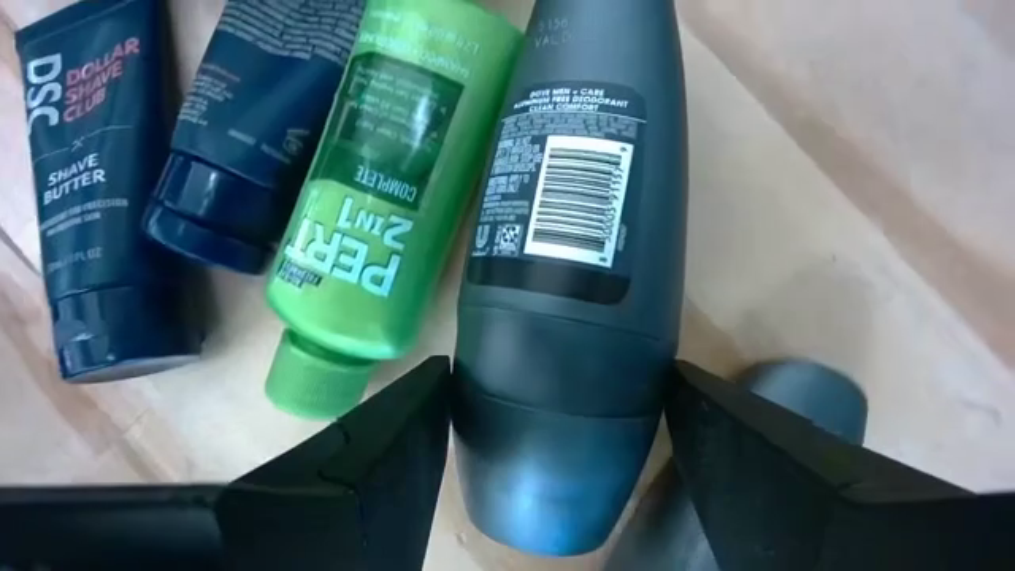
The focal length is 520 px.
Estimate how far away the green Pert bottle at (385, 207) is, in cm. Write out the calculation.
True span ≈ 3.4 cm
Endpoints: (305, 179), (456, 233)
Span in pixels = √((456 − 305)² + (233 − 179)²) = 160 px
Depth = focal length × true span ÷ span in pixels = 520 × 3.4 ÷ 160 = 11.1 cm
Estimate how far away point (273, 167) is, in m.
0.112
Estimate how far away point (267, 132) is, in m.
0.111
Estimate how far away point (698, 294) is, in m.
0.125
